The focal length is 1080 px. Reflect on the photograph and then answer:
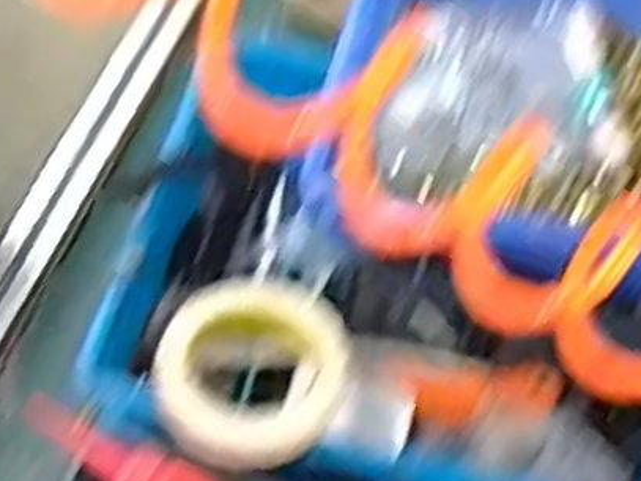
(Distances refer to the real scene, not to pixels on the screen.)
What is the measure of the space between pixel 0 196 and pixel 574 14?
45.9 cm

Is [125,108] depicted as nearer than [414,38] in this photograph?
No

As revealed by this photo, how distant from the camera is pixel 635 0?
74.6 cm

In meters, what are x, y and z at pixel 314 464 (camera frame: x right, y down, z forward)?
(-0.003, 0.132, 0.635)

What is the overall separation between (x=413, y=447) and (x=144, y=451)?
165 millimetres

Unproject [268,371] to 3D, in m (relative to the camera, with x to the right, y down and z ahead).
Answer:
(-0.032, 0.083, 0.682)

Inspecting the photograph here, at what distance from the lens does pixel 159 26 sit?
877mm

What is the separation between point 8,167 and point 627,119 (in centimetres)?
48.6

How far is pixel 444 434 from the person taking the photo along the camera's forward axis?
26.02 inches

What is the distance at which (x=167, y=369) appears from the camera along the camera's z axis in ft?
2.110

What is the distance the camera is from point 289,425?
63.3 centimetres

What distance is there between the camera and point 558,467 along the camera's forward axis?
638 millimetres

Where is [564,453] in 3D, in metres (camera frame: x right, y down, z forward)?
(0.148, 0.128, 0.637)

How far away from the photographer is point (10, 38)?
0.865 meters

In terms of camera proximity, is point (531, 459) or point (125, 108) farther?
point (125, 108)

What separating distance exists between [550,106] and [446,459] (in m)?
0.227

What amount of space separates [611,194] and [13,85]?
1.590ft

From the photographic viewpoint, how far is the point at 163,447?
2.073 ft

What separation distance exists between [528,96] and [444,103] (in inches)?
2.05

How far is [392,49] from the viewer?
0.697m
